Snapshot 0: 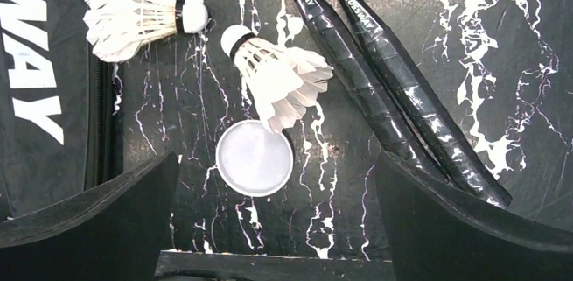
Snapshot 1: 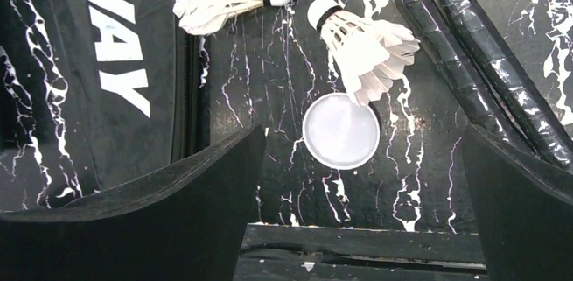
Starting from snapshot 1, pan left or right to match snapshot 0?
Right.
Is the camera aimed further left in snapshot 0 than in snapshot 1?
No.
